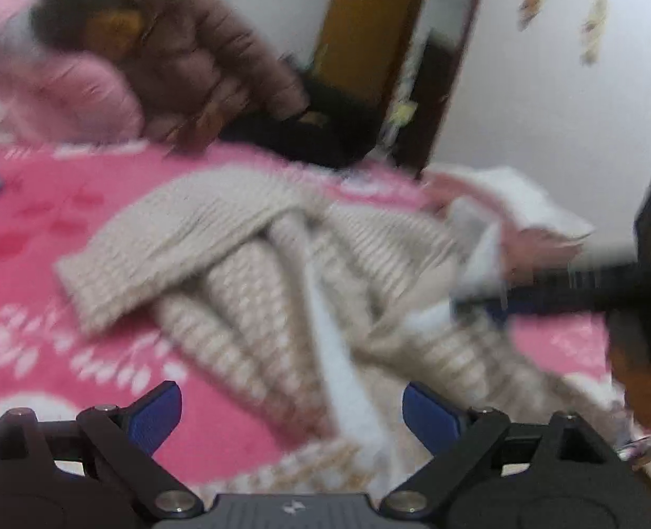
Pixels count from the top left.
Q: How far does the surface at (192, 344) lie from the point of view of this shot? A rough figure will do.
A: The surface at (192, 344) sits about 26 cm away.
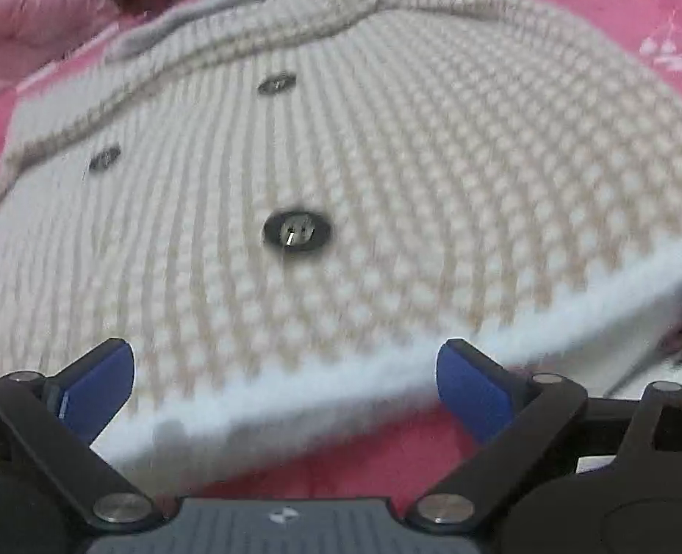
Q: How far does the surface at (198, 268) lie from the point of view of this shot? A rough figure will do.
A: The surface at (198, 268) sits about 20 cm away.
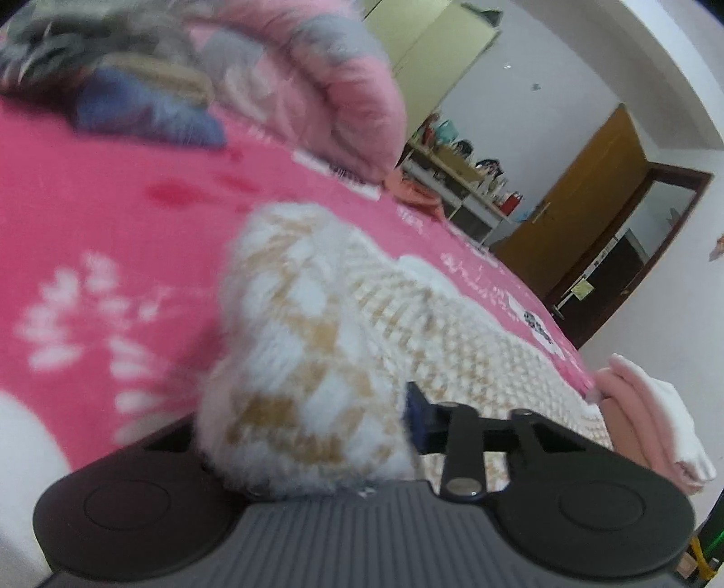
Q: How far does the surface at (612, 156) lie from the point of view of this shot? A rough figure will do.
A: The surface at (612, 156) sits about 173 cm away.
